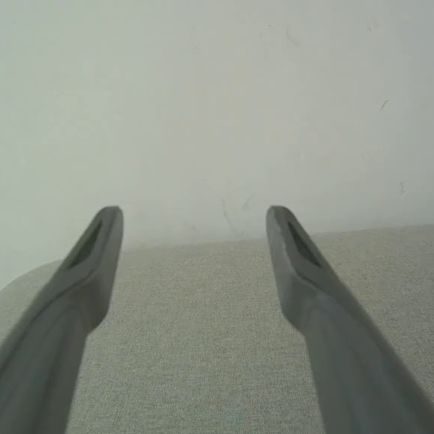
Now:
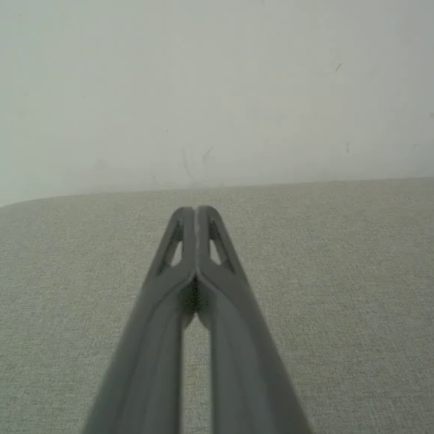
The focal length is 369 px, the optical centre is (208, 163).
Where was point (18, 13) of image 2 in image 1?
[57, 74]
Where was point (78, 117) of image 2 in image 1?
[116, 171]
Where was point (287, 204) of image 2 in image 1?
[337, 262]
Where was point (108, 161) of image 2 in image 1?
[147, 214]
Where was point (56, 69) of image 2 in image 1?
[94, 125]
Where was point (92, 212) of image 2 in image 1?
[129, 273]
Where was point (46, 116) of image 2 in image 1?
[86, 171]
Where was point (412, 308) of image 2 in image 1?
out of view
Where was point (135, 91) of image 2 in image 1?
[171, 143]
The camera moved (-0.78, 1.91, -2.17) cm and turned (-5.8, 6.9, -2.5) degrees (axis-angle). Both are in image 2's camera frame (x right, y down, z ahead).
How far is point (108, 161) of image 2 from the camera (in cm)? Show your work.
Same point in image 1: (147, 214)
Lens distortion: small
With the camera's turn undone = (147, 214) rotated by (5.8, -6.9, 2.5) degrees = (99, 173)
Parallax in y = 173 − 161 = 12 px
Pixels from centre = 173 − 163 = 10 px
Depth = (focal length × move down − pixels from centre × move ahead) / parallax = (369 × 1.91 − 10 × (-2.17)) / 12 = (704.79 − (-21.7)) / 12 = 726.49 / 12 = 60.5 cm
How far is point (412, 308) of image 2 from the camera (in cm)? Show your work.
Same point in image 1: out of view, so can't triangulate
Depth ≈ 25.2 cm
